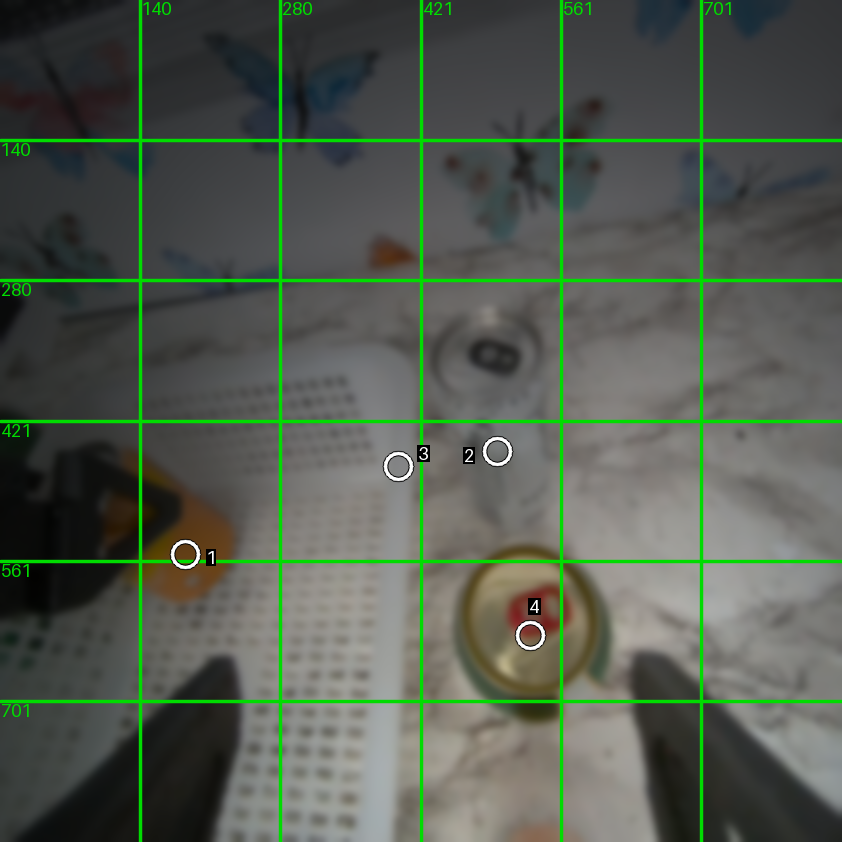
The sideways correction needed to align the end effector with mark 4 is 4 cm to the right.
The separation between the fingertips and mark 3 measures 15 cm.
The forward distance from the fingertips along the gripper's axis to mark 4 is 7 cm.
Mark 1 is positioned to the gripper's left.
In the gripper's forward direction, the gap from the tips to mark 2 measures 14 cm.
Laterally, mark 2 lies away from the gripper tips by 4 cm to the right.
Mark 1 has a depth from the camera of 30 cm.
